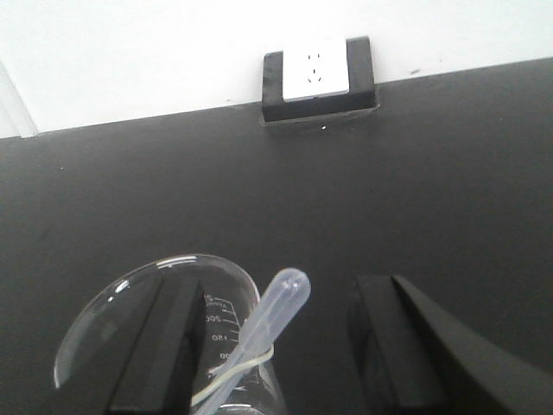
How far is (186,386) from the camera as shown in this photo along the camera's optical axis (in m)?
0.091

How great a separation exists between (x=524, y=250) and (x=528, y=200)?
0.200ft

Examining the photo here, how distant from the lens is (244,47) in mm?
616

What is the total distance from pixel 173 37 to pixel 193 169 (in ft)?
0.777

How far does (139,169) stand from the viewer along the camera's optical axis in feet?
1.764

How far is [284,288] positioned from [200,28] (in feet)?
1.815

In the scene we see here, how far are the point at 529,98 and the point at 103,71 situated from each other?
591 millimetres

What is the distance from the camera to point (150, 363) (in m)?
0.083

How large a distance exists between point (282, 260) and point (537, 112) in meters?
0.317

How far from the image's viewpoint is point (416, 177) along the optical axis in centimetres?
39.3

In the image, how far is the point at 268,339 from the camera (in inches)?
6.11

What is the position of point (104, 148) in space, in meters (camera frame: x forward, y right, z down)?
(0.626, -0.248, -0.070)

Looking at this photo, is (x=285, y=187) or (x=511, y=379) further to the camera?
(x=285, y=187)

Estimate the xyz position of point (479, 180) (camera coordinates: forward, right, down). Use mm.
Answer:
(369, 176, -14)

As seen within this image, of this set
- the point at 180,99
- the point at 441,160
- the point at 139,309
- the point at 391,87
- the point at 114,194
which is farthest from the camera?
the point at 180,99

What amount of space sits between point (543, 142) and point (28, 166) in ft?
2.134

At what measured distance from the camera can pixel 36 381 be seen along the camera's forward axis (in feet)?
0.944

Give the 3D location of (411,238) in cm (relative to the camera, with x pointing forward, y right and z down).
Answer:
(32.5, 10.4, 3.2)

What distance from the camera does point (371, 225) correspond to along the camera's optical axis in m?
0.349

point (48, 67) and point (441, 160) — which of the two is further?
point (48, 67)

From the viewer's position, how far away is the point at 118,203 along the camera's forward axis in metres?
0.477

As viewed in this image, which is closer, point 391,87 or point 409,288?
point 409,288

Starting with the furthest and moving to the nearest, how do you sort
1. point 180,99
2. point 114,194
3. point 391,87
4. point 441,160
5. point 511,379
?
point 180,99
point 391,87
point 114,194
point 441,160
point 511,379
